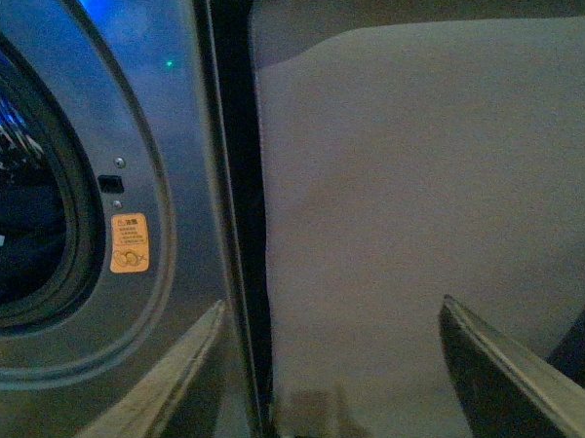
Query: Tell me how far into the scene the spot at (349, 6) sits, measured from the camera. Tell me briefly.
Result: Somewhere near 24.6 cm.
Query: The spot at (336, 133) is how far from the camera? Answer in a sentence.
Result: That's 28.8 cm.
Query: What is the range offset of the spot at (87, 98) behind the spot at (224, 335)? Answer in a sentence.
Result: Depth difference is 18.7 cm.
Query: Work out whether the spot at (500, 58) or the spot at (275, 372) is the more distant one. Answer in a sentence.
Result: The spot at (275, 372) is further away.
Query: Along the viewing direction, how far away is the spot at (424, 36)? Tell me briefly.
Result: Somewhere near 24.9 cm.
Query: Distance from the spot at (349, 6) to the spot at (424, 36)? Tell me briefly.
Result: ~5.2 cm
